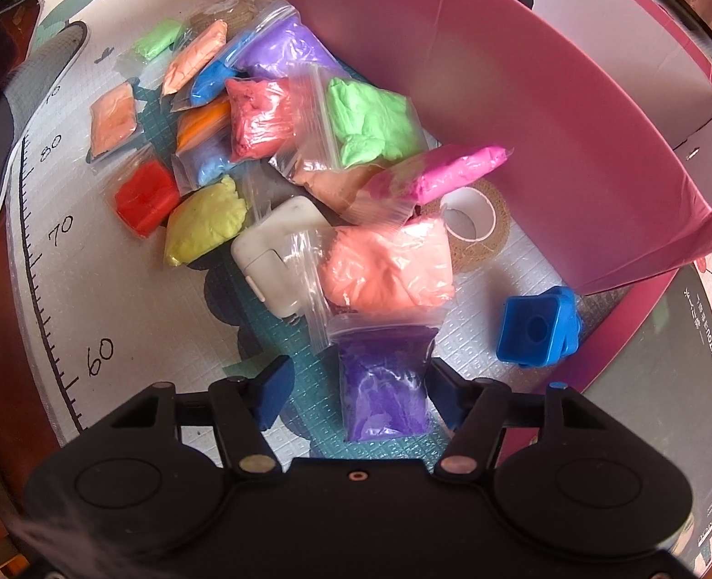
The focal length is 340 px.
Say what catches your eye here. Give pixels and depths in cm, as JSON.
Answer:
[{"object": "tape roll", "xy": [471, 215], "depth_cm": 15.6}, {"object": "white charger", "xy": [277, 256], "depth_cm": 14.1}, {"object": "dark purple clay bag", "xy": [382, 386], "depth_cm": 13.8}, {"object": "blue block", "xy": [537, 326], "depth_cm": 13.8}]

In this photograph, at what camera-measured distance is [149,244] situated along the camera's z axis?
0.563 feet

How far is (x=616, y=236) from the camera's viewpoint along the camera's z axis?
4.52 inches

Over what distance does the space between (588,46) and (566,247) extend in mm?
217

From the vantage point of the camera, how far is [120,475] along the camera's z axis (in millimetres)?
44

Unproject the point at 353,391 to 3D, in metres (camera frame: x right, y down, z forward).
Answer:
(-0.001, 0.043, 0.139)

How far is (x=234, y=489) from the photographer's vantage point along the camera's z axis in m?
0.050

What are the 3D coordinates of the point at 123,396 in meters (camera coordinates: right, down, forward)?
(-0.134, 0.062, 0.156)

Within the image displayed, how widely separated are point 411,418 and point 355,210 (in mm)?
96

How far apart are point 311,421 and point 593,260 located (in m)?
0.161

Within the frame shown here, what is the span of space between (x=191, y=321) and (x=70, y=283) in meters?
0.104

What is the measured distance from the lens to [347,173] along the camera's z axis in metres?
0.152

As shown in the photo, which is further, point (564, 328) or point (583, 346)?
point (583, 346)

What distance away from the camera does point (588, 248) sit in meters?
0.136

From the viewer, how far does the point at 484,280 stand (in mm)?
171

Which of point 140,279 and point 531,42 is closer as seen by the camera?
point 531,42

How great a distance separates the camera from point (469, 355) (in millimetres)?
164

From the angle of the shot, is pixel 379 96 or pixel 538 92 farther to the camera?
pixel 379 96
